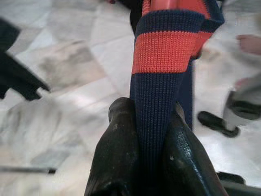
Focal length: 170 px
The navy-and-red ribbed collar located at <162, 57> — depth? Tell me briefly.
Around 5.7 cm.
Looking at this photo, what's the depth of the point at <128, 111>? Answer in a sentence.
It's 7.2 cm away.
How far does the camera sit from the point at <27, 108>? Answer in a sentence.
It's roughly 86.2 cm from the lens.
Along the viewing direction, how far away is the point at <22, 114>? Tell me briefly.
Approximately 85.7 cm.
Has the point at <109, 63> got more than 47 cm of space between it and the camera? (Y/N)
Y
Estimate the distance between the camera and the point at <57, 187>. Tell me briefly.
73.7 cm.
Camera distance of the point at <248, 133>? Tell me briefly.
About 74.0 cm.
